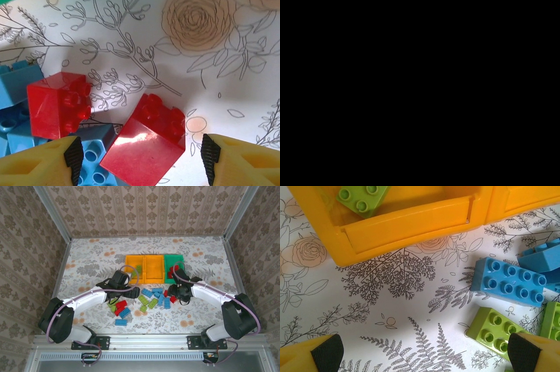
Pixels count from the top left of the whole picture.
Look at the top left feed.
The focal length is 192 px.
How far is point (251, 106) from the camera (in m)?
0.111
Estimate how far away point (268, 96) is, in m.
0.107
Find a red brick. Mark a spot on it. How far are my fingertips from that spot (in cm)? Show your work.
Where the fingertips would meet: at (142, 143), depth ~ 9.3 cm
Red brick: at (146, 142), depth ~ 9.5 cm
Ahead = object depth - fingertip depth = 9.5 - 9.3 = 0.2 cm
Right of the fingertips ~ 0.2 cm
Down from the fingertips ~ 0.0 cm
Distance = sqrt(ahead**2 + right**2 + down**2) = sqrt(0.2**2 + 0.2**2 + 0.0**2) = 0.3 cm
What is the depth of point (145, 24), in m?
0.113
